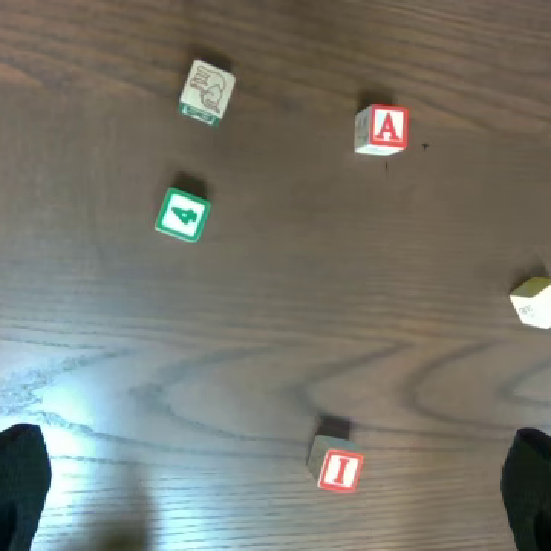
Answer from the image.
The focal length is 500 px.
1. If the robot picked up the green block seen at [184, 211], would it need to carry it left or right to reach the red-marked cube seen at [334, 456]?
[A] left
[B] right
B
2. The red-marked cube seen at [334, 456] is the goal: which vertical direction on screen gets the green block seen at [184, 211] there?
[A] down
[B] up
A
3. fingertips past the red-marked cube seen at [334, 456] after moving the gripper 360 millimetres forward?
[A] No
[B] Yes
B
